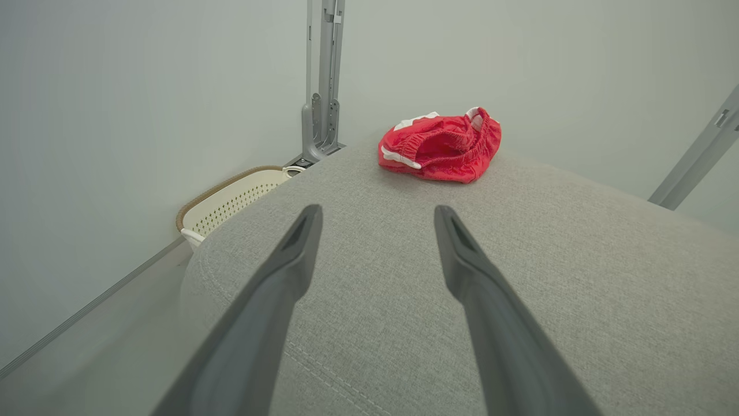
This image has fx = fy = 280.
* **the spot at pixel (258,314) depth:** 6.8 cm.
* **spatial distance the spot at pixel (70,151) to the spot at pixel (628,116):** 101.4 cm.
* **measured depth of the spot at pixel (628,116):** 61.4 cm.
